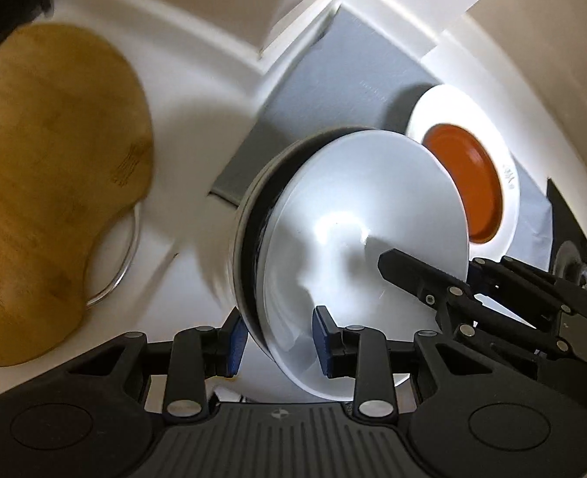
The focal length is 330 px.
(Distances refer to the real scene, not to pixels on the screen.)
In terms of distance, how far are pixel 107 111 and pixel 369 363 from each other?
293mm

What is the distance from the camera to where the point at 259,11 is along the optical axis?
0.210 meters

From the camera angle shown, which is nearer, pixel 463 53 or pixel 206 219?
pixel 206 219

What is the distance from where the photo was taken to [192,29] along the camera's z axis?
0.805 feet

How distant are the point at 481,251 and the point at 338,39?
30.7cm

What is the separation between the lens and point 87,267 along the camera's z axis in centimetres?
23.8

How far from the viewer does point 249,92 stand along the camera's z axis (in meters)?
0.298

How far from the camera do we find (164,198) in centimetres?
27.2

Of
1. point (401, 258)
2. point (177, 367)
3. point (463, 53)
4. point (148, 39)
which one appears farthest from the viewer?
point (463, 53)

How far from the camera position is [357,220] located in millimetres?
180

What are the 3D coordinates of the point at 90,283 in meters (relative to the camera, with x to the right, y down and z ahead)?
(-0.173, 0.039, 0.241)

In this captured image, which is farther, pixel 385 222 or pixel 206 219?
pixel 206 219

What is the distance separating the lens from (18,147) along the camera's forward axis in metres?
0.211

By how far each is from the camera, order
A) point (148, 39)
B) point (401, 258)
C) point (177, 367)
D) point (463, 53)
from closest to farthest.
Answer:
point (177, 367)
point (401, 258)
point (148, 39)
point (463, 53)

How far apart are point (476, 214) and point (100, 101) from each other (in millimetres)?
443

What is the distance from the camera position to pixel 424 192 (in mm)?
164

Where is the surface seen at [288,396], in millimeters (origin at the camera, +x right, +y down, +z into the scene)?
(-3, 134, 256)

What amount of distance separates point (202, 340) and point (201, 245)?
7.39 inches

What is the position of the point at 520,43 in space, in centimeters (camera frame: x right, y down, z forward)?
(39.3, -33.1, 38.0)

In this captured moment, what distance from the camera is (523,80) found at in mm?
436

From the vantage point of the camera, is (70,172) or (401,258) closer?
(401,258)

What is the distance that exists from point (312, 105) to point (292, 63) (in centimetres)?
5.7

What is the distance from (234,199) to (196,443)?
250mm
